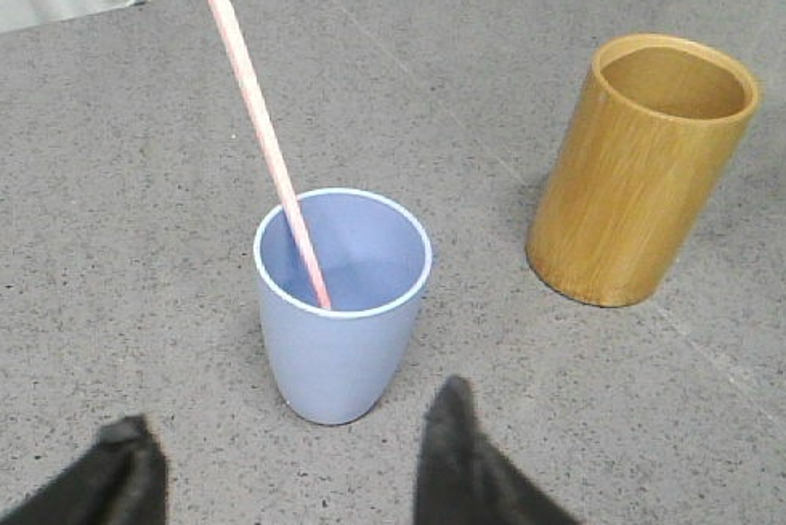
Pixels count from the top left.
estimated depth of the blue cup: 13.5in
the blue cup_width: 2.8in
bigger object the blue cup | the bamboo cylinder: the bamboo cylinder
